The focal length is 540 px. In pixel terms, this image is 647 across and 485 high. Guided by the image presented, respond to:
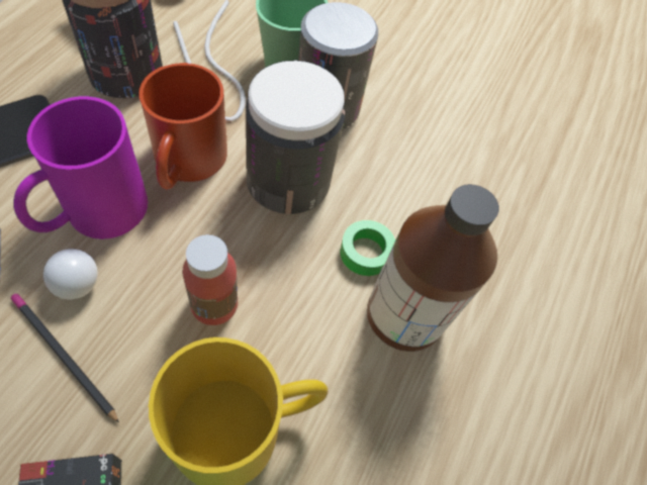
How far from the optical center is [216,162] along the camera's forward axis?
0.529 metres

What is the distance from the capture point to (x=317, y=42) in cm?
49.4

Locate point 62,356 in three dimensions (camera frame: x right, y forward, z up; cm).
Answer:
(-21.2, 42.4, -9.2)

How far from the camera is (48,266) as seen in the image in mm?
429

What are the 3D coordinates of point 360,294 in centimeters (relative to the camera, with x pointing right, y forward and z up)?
(3.3, 49.2, -4.7)

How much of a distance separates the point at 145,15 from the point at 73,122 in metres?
0.139

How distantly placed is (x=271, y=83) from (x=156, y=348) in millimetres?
241

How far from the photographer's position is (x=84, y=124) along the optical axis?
0.459 metres

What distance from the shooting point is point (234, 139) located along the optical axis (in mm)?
566

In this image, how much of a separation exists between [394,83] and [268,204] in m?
0.236

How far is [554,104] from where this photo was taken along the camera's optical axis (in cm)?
64.4

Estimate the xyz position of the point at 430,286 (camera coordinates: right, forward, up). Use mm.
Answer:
(71, 367, -29)

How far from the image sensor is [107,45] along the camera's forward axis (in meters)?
0.511

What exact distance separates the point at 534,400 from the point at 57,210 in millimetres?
461

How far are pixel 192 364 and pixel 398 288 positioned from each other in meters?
0.158

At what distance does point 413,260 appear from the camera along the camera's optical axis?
0.367m

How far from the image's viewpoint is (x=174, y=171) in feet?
1.662
